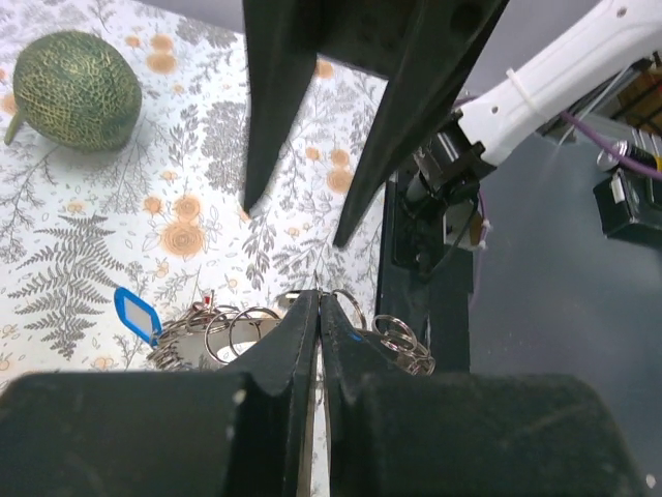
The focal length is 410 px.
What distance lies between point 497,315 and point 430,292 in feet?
0.32

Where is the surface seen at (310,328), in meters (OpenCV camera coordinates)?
(-0.003, 0.020, 0.105)

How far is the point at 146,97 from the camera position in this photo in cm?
53.6

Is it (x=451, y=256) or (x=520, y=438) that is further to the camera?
(x=451, y=256)

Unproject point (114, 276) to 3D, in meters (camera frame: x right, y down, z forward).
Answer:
(-0.219, 0.026, 0.424)

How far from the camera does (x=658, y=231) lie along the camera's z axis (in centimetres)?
60.9

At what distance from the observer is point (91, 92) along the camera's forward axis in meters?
0.40

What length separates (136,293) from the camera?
1.388ft

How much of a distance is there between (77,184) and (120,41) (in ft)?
0.81

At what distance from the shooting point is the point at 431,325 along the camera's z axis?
1.611ft

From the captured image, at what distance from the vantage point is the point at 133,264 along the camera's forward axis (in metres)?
0.43

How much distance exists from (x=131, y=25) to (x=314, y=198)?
14.95 inches

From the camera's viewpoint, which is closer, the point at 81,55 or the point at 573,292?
the point at 81,55

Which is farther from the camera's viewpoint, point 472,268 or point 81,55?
point 472,268

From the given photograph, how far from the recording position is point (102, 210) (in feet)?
1.49

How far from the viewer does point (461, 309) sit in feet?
1.68

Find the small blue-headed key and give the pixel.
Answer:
[134,311]

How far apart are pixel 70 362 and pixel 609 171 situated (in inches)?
33.13
